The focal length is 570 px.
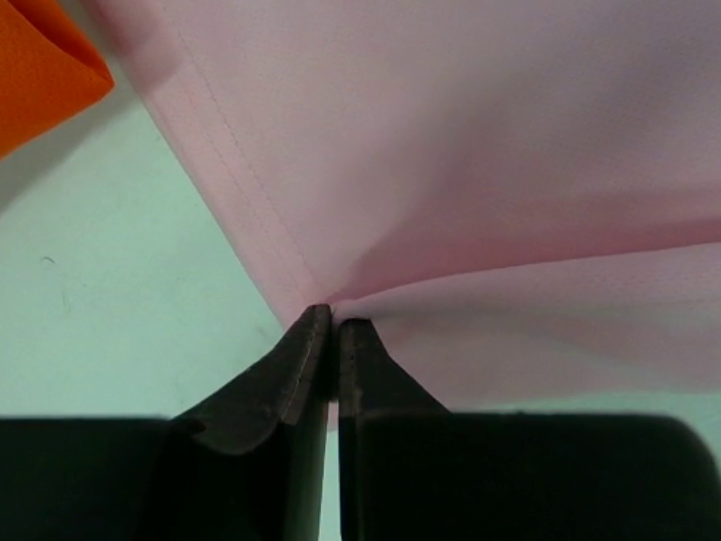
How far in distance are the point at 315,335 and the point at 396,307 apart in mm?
40

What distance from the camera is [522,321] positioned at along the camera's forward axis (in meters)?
0.154

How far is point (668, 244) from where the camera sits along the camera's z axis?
0.138 metres

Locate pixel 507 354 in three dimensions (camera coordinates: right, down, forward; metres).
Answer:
(0.041, 0.023, 0.161)

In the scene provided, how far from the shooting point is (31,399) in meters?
0.237

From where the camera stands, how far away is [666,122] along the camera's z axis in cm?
12.7

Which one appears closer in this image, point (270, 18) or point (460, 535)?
point (460, 535)

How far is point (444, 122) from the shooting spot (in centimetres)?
14.1

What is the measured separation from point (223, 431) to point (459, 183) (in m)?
0.096

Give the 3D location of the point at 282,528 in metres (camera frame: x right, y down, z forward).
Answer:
(-0.008, 0.026, 0.057)

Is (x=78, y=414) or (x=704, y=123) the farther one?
(x=78, y=414)

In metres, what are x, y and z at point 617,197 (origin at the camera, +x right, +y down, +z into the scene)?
(0.062, -0.018, 0.137)

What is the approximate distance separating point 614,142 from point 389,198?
5.7 centimetres

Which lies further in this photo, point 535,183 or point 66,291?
point 66,291

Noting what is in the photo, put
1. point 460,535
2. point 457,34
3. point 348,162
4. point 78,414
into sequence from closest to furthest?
point 460,535 → point 457,34 → point 348,162 → point 78,414

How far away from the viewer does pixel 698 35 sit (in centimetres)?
11.8

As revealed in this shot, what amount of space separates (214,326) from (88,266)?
0.049 m

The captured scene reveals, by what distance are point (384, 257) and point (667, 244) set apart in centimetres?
7.2

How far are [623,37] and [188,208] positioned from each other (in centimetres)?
12.5

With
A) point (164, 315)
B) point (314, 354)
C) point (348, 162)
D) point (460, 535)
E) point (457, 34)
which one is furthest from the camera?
point (164, 315)

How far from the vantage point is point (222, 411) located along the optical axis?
0.081 m

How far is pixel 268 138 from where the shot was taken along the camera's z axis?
0.512ft

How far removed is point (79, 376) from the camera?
0.222 meters
